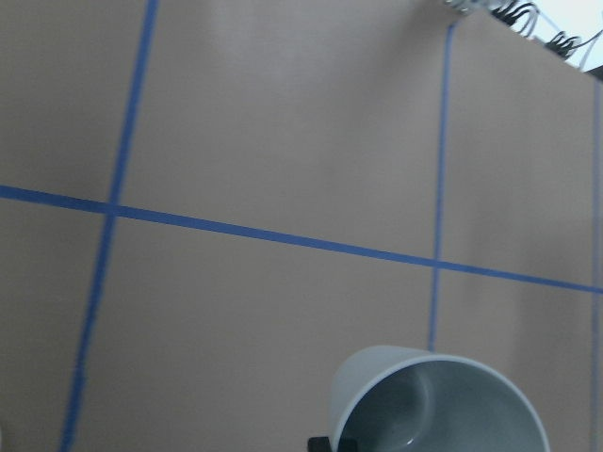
pixel x=77, y=167 depth ... 38.2 cm
pixel x=203, y=421/pixel x=443, y=323 closer to camera ... pixel x=203, y=421
how much farther pixel x=407, y=211 is than pixel x=92, y=255 ... 19.8 cm
relative depth pixel x=356, y=46 wrt pixel x=139, y=371 ... 16.6 cm
Euclidean pixel x=356, y=46–pixel x=77, y=167 ... 36.6 cm
3D distance between pixel x=407, y=211 and pixel x=139, y=371 ... 37.3 cm
